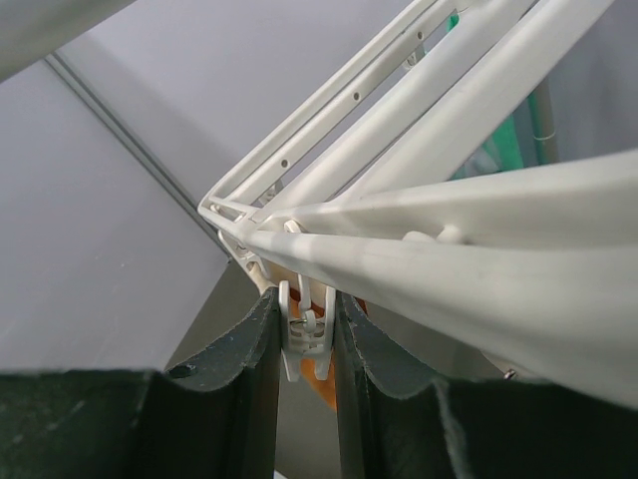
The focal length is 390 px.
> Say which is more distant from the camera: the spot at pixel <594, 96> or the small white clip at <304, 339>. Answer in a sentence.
Out of the spot at pixel <594, 96> and the small white clip at <304, 339>, the one further from the camera is the spot at pixel <594, 96>.
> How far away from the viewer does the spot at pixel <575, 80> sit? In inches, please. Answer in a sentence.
Looking through the camera, the spot at pixel <575, 80> is about 17.0in away.
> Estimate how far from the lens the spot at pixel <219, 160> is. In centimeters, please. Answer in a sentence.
In camera coordinates, the spot at pixel <219, 160> has a depth of 81.6cm.
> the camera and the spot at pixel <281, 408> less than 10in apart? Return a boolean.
False
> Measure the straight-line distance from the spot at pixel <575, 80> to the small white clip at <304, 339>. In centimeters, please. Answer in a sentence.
The distance of the spot at pixel <575, 80> from the small white clip at <304, 339> is about 46.6cm.
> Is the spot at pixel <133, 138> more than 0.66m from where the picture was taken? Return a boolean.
True
